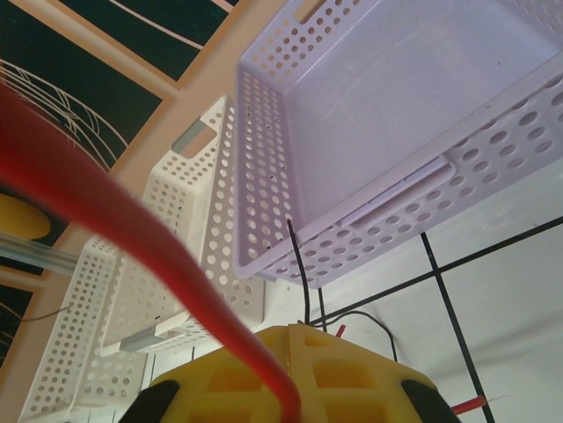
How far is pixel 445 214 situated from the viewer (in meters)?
0.23

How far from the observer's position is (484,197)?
224mm

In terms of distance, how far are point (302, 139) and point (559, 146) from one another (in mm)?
260

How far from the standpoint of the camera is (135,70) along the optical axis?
0.54 m

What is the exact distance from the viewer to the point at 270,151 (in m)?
0.39

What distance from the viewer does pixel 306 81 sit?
459mm

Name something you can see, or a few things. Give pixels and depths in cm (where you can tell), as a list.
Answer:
- lilac basket [264,167]: 35.4 cm
- red cable [132,219]

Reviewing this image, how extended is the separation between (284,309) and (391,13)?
337mm

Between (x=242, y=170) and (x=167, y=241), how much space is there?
292 millimetres

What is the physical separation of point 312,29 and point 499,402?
1.381 ft

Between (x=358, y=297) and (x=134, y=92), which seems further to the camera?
(x=134, y=92)

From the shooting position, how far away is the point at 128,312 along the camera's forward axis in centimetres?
44.1

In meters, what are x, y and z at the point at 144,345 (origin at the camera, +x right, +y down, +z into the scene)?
(-0.135, 0.129, 0.342)

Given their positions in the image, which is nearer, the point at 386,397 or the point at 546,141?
the point at 386,397

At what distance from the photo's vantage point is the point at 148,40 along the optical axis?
50.3 cm

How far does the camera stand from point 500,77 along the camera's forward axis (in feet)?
0.82

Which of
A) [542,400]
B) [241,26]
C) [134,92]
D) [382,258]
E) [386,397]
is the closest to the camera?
[386,397]

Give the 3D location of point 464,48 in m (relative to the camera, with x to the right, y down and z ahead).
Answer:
(0.152, -0.139, 0.286)
